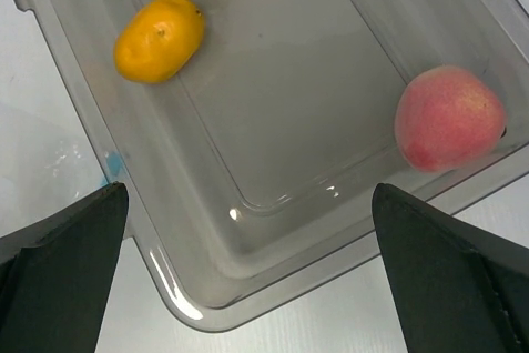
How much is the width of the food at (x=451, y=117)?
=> 73 mm.
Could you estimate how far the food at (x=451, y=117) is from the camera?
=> 289 mm.
